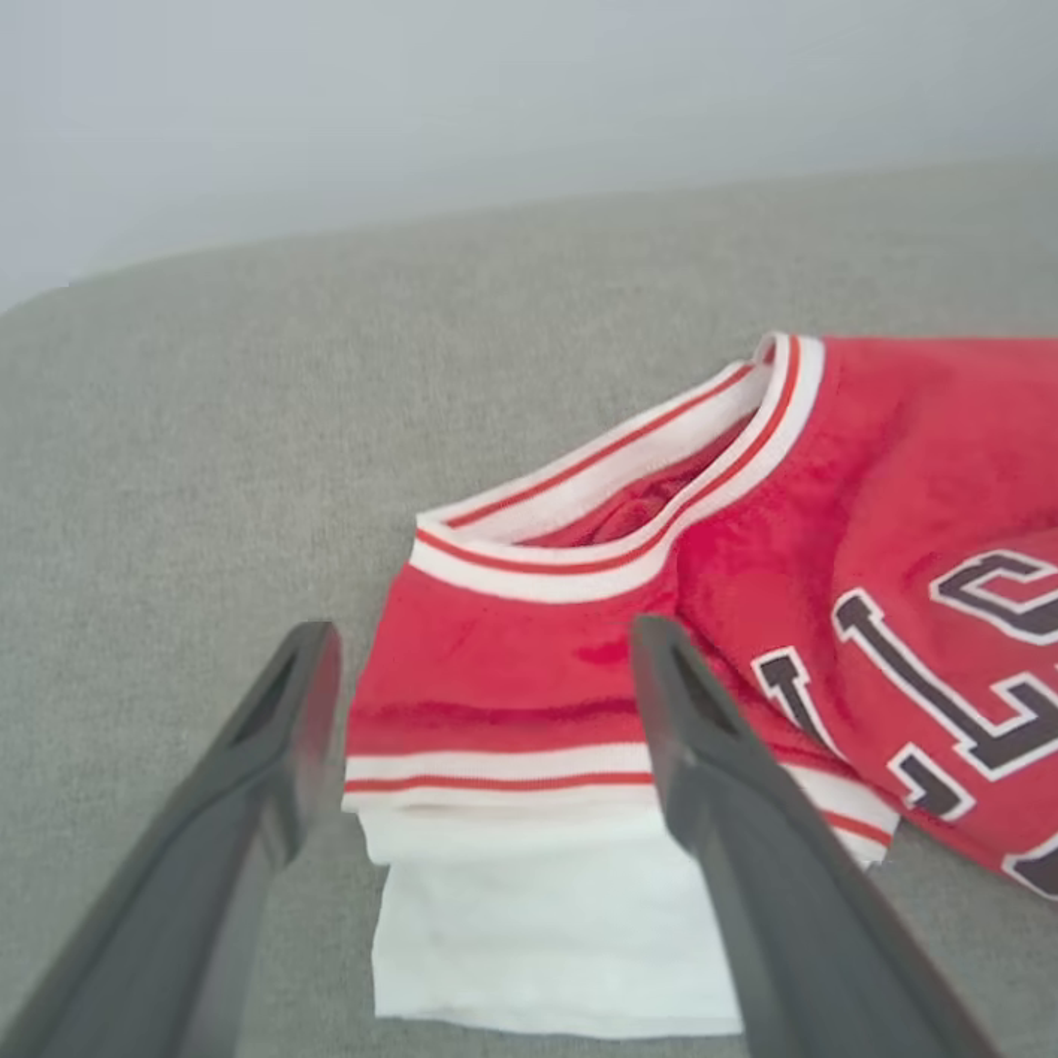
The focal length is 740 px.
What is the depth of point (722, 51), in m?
0.48
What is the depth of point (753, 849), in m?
0.07
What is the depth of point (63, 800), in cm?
23.7
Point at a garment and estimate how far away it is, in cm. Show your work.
Pixel: (854, 458)
Edges: (591, 444), (906, 809)
Span in the image = sqrt((906 - 591)^2 + (809 - 444)^2) = 482 px
Real span ≈ 14.4 cm
Depth = focal length * real span / span in the image = 740 * 14.4 / 482 = 22.1 cm
